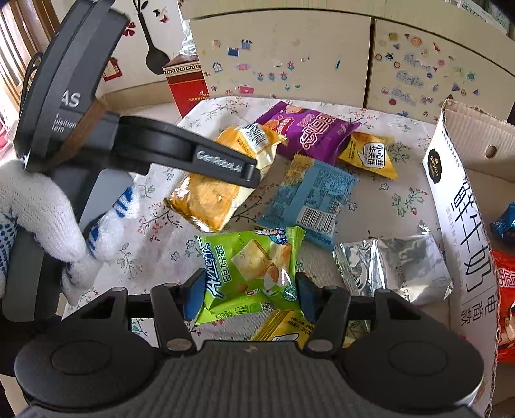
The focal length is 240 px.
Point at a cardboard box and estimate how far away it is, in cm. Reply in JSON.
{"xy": [183, 71], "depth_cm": 52.7}
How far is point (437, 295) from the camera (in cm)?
12.9
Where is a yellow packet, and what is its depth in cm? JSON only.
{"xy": [365, 151], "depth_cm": 23.4}
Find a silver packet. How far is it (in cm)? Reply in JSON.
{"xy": [408, 266], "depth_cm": 14.0}
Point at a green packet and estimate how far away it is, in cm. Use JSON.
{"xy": [249, 266], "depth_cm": 12.5}
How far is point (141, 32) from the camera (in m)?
0.69
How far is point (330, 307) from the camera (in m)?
0.08
